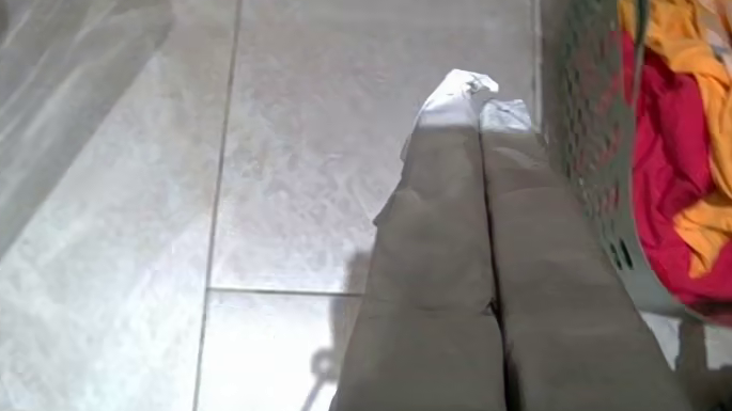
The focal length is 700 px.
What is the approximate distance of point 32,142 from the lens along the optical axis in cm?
76.8

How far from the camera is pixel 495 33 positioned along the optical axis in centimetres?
76.7

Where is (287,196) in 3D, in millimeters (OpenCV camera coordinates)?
(-81, -10, 743)

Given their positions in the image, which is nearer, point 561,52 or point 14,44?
point 561,52

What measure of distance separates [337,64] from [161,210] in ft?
0.80

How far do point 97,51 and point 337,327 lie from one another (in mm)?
404

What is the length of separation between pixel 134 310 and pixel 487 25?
483 millimetres

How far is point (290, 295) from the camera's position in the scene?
72.2 cm

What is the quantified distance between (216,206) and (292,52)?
7.42 inches

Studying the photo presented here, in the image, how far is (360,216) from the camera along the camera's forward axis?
0.73 meters

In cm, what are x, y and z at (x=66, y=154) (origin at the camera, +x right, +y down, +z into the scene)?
(-31.8, -5.6, 76.4)

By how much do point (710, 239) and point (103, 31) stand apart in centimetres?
67.3

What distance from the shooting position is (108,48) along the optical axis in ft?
2.58

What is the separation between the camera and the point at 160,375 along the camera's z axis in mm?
713

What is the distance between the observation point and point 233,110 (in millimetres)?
765

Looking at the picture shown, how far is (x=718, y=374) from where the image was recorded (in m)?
0.69

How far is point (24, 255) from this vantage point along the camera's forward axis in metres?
0.74

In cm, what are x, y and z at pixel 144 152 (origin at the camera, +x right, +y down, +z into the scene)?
(-23.5, -5.9, 76.0)

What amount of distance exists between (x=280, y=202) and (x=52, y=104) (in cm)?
27.5
